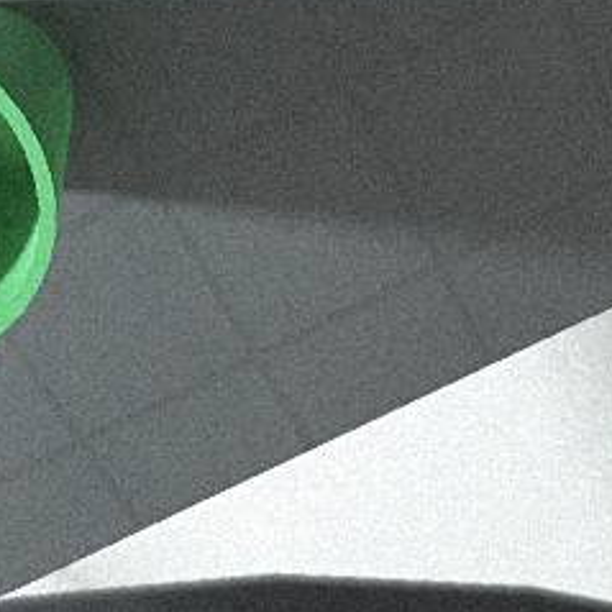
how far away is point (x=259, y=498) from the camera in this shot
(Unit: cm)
121.4 cm

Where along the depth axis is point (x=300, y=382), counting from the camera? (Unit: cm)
31.9 cm

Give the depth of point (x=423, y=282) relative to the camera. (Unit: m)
0.309 m

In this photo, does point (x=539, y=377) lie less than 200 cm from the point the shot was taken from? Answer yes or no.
yes

